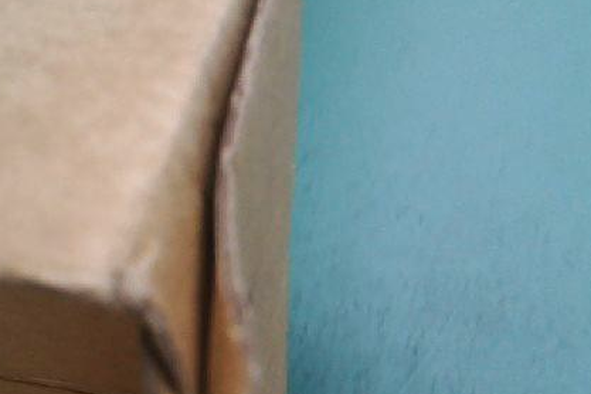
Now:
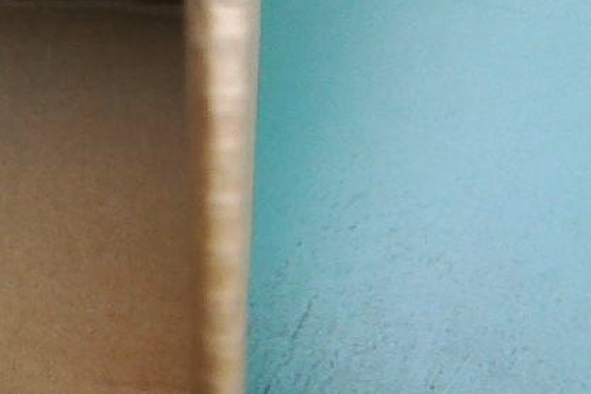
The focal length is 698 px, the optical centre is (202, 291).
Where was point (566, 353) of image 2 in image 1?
[560, 295]
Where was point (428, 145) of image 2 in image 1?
[387, 84]
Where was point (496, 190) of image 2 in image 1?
[466, 124]
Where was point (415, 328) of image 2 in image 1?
[392, 288]
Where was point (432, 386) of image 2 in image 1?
[417, 349]
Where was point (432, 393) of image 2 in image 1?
[418, 357]
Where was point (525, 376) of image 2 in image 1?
[517, 326]
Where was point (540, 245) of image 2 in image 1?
[520, 179]
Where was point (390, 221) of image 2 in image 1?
[353, 174]
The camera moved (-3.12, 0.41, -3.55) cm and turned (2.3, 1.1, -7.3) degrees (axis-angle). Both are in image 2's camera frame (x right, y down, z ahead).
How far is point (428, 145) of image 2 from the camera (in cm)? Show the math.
Same point in image 1: (387, 84)
Lens distortion: small
Corrected for the turn = (387, 84) rotated by (-2.3, -1.1, 7.3) degrees = (394, 139)
Shift in x = 394 − 428 = -34 px
Pixels from centre = 394 − 202 = 192 px
Depth = (focal length × move right − pixels from centre × move ahead) ÷ shift = (698 × (-3.12) − 192 × (-3.55)) ÷ (-34) = (-2177.76 − (-681.6)) ÷ (-34) = -1496.16 ÷ (-34) = 44.0 cm
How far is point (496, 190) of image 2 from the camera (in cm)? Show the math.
Same point in image 1: (466, 124)
Lens distortion: small
Corrected for the turn = (466, 124) rotated by (-2.3, -1.1, 7.3) degrees = (466, 188)
Shift in x = 466 − 496 = -30 px
Pixels from centre = 466 − 202 = 264 px
Depth = (focal length × move right − pixels from centre × move ahead) ÷ shift = (698 × (-3.12) − 264 × (-3.55)) ÷ (-30) = (-2177.76 − (-937.2)) ÷ (-30) = -1240.56 ÷ (-30) = 41.4 cm
